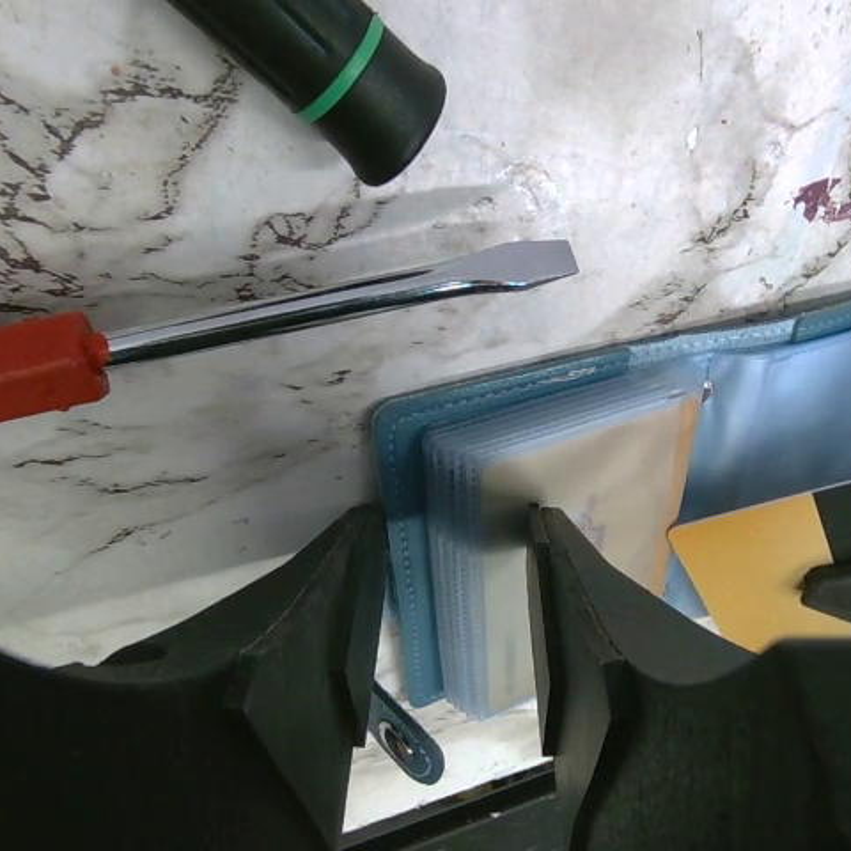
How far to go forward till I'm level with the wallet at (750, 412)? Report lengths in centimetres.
Estimated 3.2 centimetres.
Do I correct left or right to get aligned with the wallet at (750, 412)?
Right!
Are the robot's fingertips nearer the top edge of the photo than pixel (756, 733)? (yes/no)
Yes.
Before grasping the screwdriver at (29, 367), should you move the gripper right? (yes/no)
No.
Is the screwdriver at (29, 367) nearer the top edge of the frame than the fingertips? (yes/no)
Yes.
